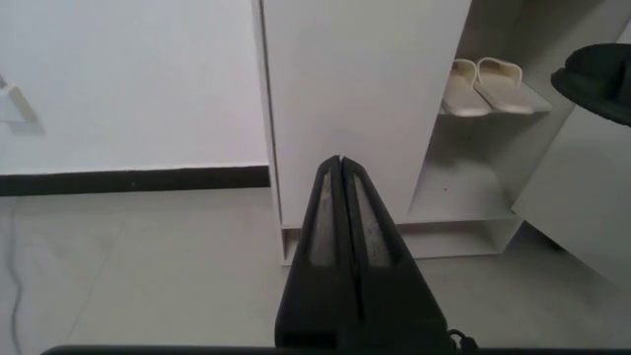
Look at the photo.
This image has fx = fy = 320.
Prompt: Where along the depth axis is the surface at [298, 173], counting from the camera?
[A] 82.9 centimetres [B] 51.1 centimetres [C] 217.5 centimetres [D] 134.2 centimetres
Response: B

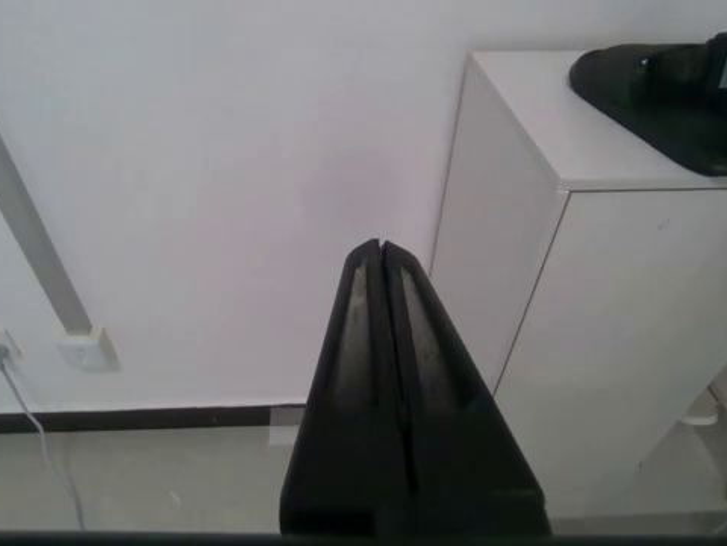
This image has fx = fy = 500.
Prompt: Where along the depth axis is the surface at [244, 293], counting from the camera?
[A] 182.6 centimetres [B] 76.1 centimetres [C] 282.7 centimetres [D] 117.9 centimetres
Response: B

